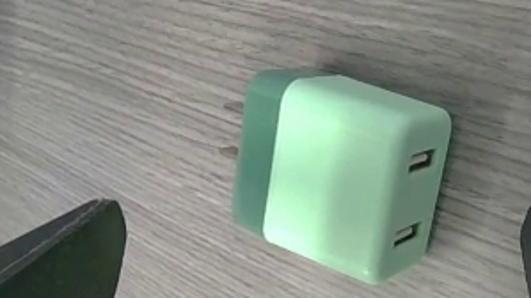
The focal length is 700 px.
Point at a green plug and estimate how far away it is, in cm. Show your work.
Location: (341, 156)
Edge pixels: (239, 153), (436, 197)
Span in pixels = sqrt((436 - 239)^2 + (197 - 153)^2) = 202 px
True span ≈ 4.8 cm
Depth = focal length * true span / span in pixels = 700 * 4.8 / 202 = 16.6 cm
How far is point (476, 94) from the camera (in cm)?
15.9
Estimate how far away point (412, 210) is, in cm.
15.7
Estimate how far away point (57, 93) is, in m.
0.266
